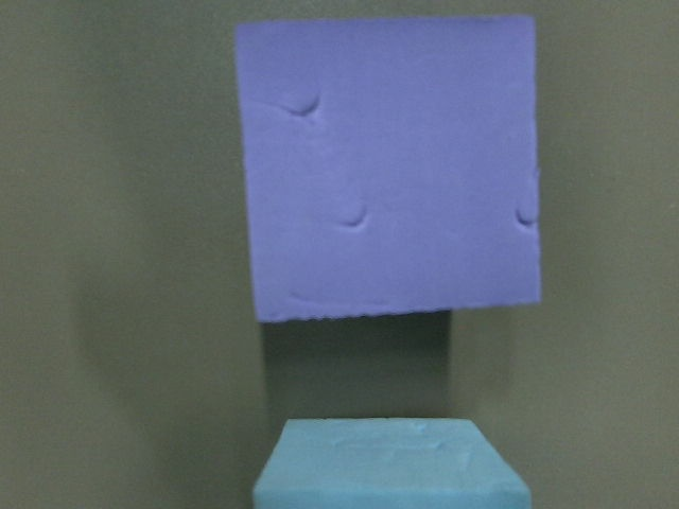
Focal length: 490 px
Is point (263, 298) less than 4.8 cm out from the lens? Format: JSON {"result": false}
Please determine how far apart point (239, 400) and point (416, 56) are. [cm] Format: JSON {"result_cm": 12.2}
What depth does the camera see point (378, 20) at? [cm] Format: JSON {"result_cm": 9.8}
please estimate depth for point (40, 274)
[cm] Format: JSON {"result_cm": 15.6}
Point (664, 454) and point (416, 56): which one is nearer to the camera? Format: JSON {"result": "point (416, 56)"}
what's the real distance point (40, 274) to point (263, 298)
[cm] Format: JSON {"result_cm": 9.7}
